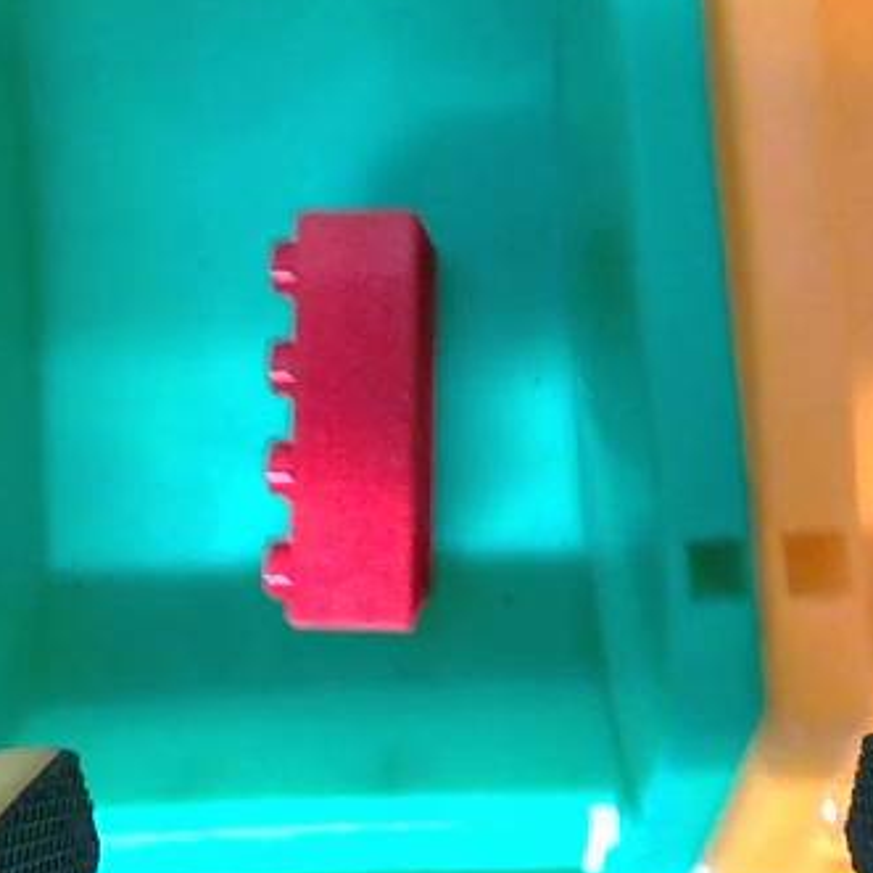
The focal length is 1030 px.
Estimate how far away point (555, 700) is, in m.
0.170
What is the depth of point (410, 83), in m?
0.190
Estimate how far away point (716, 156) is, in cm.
11.2
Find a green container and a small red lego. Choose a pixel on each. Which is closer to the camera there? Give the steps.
Green container: pixel (19, 43), depth ≈ 19.1 cm
Small red lego: pixel (354, 370), depth ≈ 15.4 cm
Comparison: 15.4 < 19.1
Answer: small red lego
